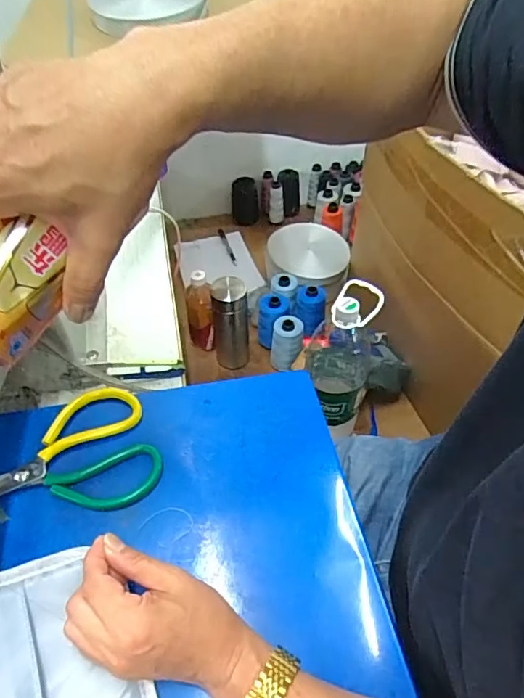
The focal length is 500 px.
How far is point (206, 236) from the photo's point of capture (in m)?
1.462

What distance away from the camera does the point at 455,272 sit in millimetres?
779

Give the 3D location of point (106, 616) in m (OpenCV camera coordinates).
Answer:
(-0.102, 0.176, 0.306)

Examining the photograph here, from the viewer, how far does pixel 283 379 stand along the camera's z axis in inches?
20.94

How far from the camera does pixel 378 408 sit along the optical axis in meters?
1.032

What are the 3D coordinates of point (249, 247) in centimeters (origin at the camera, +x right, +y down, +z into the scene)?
(-3.7, -26.6, 140.0)

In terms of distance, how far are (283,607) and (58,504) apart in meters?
0.217

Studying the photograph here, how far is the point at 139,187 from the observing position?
0.866 ft

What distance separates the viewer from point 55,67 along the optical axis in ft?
0.836

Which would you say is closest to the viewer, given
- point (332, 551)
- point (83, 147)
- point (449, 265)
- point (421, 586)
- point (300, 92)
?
point (83, 147)

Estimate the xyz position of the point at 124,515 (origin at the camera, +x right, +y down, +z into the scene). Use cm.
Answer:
(-12.3, 15.0, 42.8)

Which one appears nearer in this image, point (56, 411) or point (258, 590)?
point (258, 590)

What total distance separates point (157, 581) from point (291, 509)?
0.151 m

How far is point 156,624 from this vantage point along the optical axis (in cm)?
30.2

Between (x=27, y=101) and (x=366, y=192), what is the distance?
781 millimetres

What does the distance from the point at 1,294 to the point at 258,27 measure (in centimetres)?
18.9

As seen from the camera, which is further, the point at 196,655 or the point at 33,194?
the point at 196,655

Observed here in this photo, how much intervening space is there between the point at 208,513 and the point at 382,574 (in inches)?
7.60

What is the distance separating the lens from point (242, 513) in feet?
1.444

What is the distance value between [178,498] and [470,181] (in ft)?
1.749

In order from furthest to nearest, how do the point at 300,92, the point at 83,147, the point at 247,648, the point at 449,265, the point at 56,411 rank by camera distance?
the point at 449,265
the point at 56,411
the point at 247,648
the point at 300,92
the point at 83,147

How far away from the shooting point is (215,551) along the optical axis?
0.414 metres

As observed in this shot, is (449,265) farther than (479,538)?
Yes
